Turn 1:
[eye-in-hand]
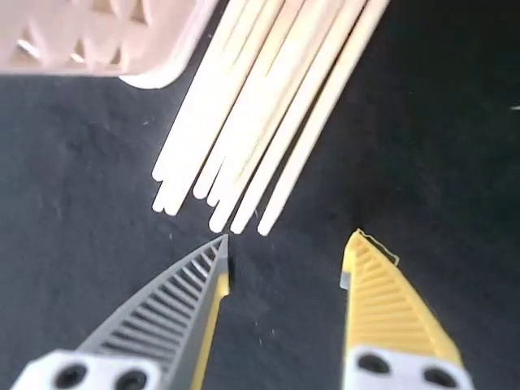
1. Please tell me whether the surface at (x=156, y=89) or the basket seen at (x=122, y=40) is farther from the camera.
The surface at (x=156, y=89)
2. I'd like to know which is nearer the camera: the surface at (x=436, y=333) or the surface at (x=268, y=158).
The surface at (x=436, y=333)
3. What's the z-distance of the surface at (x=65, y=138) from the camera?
0.163 metres
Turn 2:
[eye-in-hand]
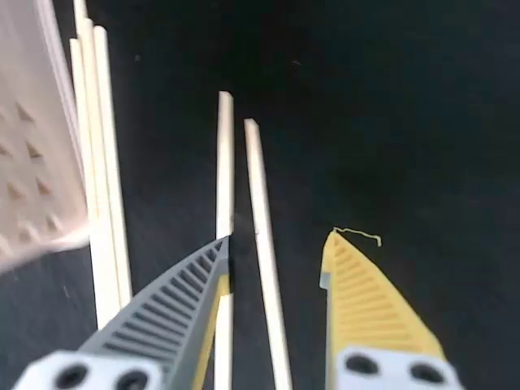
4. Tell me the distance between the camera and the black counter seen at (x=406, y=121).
0.165 metres
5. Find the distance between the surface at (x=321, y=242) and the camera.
0.177 metres
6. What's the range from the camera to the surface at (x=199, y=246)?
0.188 metres
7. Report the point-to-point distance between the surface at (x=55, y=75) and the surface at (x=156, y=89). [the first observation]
0.048 metres
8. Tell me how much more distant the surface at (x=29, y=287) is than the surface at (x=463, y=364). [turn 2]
0.035 metres
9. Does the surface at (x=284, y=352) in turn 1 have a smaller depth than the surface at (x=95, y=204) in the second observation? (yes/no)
Yes
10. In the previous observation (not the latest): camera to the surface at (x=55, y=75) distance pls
0.157 metres
